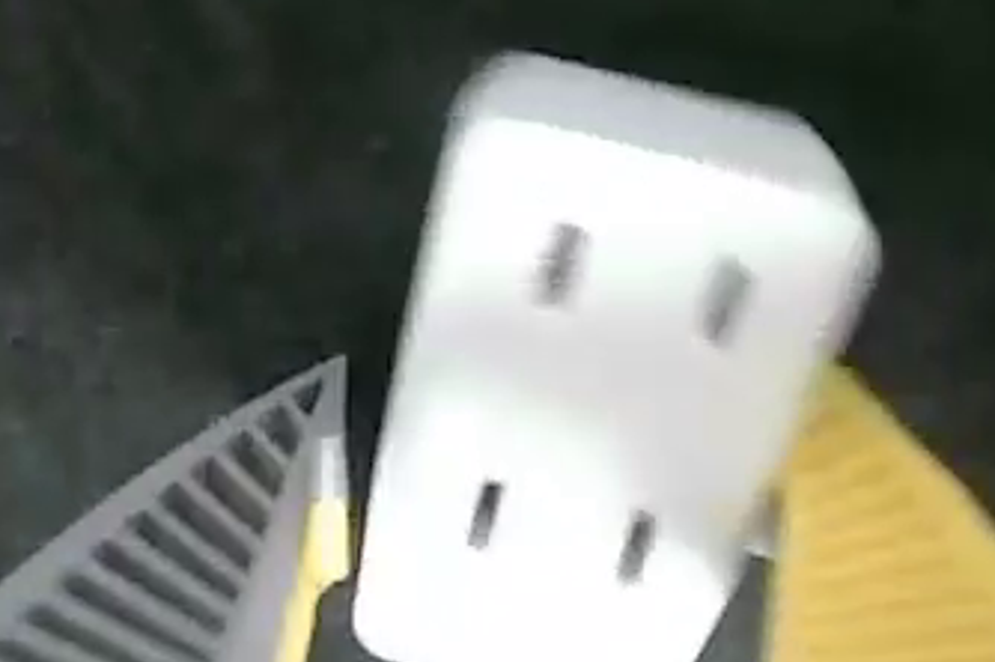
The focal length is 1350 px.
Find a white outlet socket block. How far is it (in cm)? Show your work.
Location: (647, 263)
Edge pixels: (401, 359), (786, 451)
Size in pixels = sqrt((786 - 401)**2 + (451 - 359)**2) = 396 px
True size ~ 2.9 cm
Distance from the camera = focal length * true size / size in pixels = 1350 * 2.9 / 396 = 9.9 cm
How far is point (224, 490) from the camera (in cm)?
10.6
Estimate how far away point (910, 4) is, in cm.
10.4
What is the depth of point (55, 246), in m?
0.119
